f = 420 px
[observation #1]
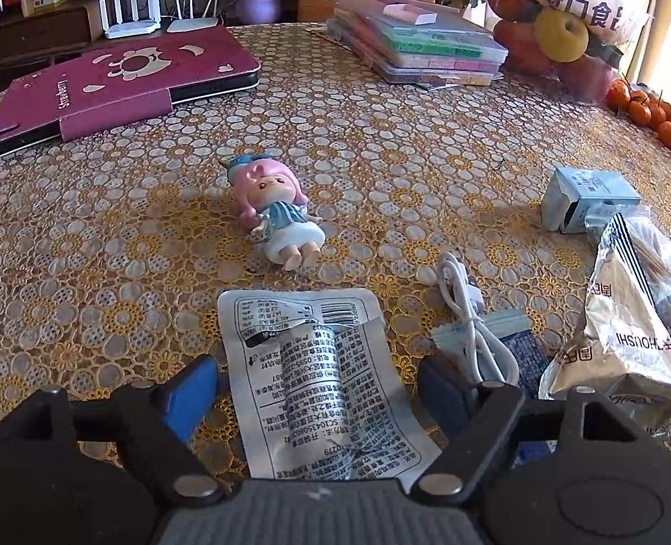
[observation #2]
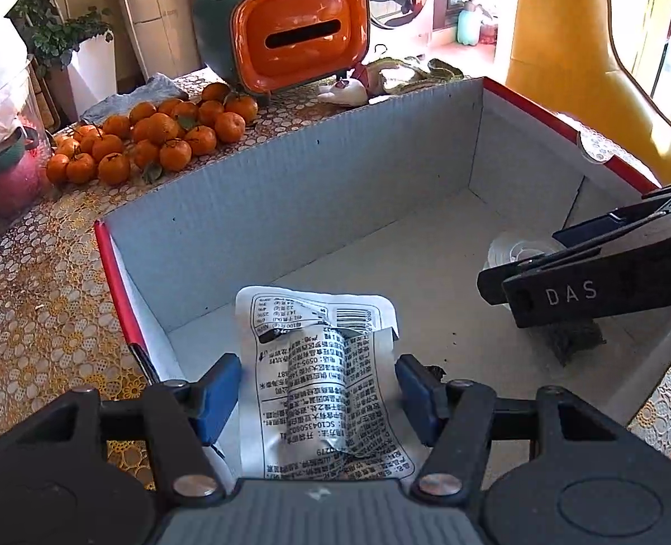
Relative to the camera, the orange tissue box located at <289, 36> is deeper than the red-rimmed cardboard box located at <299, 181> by 177 mm.
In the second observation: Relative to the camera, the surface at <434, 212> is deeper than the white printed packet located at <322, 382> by 192 mm.
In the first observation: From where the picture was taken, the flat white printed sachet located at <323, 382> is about 147 mm away.
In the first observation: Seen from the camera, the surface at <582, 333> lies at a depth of 152 mm.
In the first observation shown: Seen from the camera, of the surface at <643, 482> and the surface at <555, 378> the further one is the surface at <555, 378>.
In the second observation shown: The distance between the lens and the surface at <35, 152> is 376 mm.
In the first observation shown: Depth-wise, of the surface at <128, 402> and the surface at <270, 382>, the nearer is the surface at <128, 402>.
